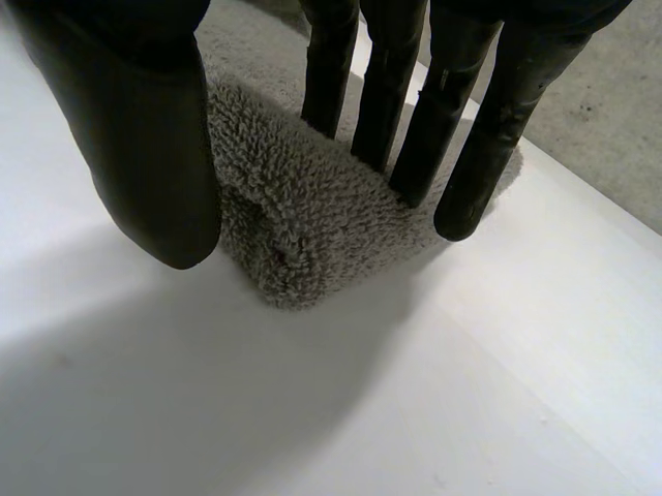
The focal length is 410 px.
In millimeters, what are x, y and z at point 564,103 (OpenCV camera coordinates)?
(340, -202, 580)

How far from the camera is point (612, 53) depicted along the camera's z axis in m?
0.534

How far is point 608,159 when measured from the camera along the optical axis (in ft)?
1.863

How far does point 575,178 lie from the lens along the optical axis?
0.558 m

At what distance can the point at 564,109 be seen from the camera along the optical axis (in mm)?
581

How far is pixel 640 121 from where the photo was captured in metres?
0.537

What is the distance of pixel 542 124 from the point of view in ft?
1.976

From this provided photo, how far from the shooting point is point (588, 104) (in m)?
0.564

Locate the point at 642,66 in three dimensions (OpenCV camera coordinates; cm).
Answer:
(40.7, -23.0, 52.1)

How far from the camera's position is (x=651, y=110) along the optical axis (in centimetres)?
52.8

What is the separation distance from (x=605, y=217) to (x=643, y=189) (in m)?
0.135

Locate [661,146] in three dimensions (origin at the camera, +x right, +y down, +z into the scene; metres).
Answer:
(0.440, -0.130, 0.532)

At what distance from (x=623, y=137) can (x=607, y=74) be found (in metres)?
0.088

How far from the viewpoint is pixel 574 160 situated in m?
0.591
